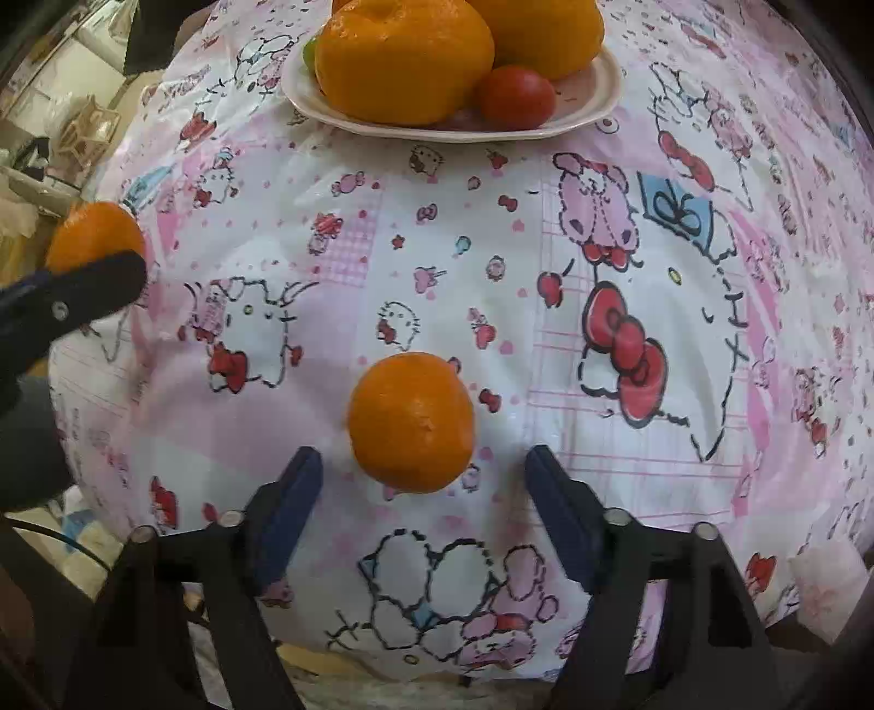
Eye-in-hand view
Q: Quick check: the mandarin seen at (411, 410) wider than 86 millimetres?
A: no
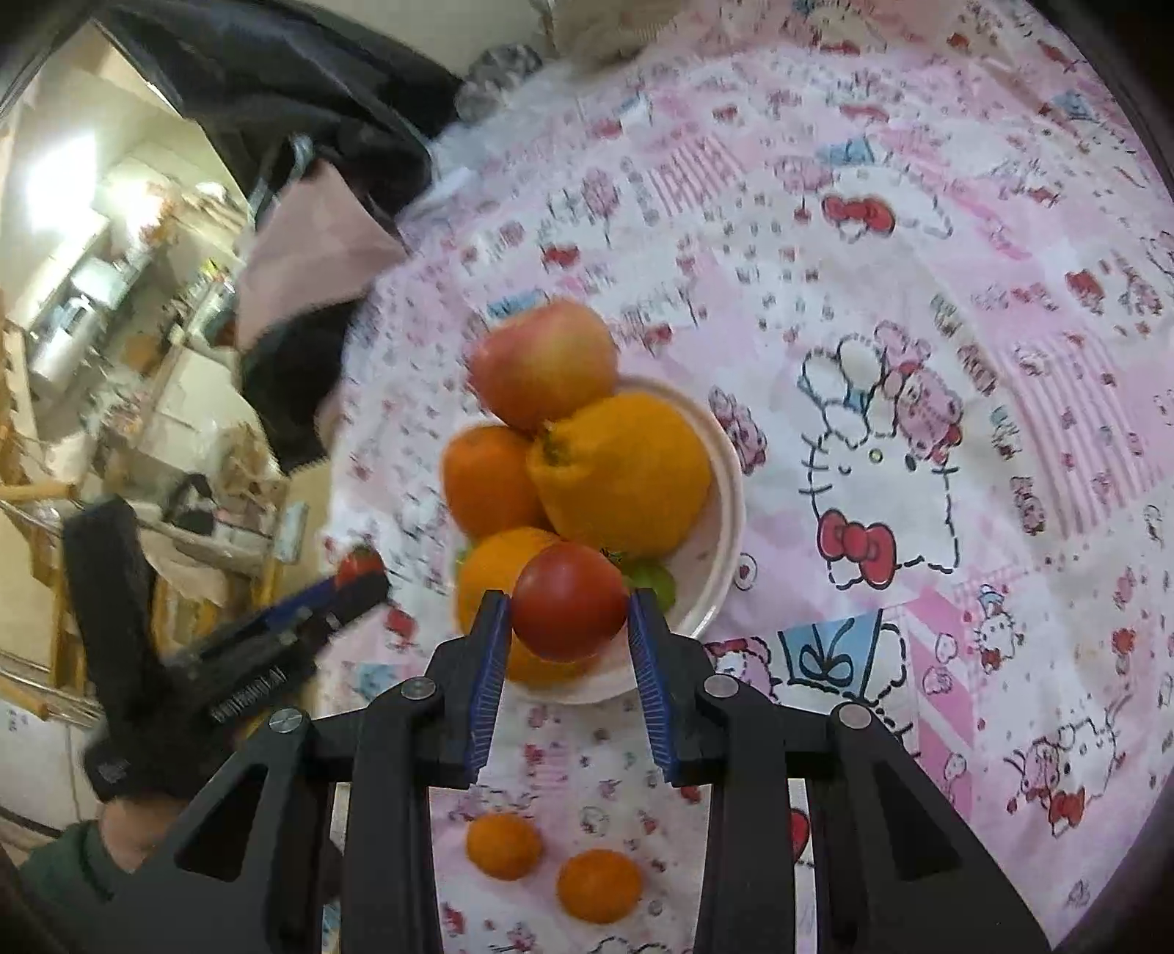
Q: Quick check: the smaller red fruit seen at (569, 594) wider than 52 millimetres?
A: no
